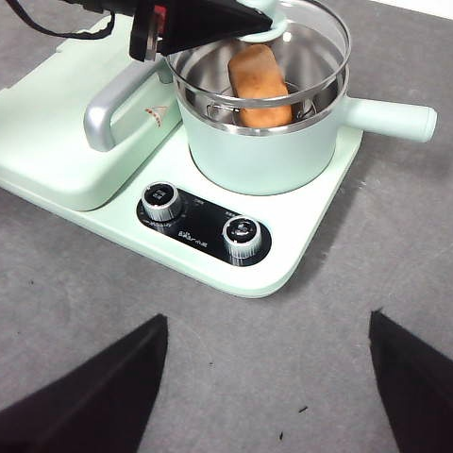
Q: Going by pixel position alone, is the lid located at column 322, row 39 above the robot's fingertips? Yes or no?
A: Yes
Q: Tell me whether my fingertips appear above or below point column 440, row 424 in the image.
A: Above
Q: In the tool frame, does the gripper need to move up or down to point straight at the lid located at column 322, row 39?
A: Up
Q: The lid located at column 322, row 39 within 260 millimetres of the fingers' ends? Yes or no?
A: No
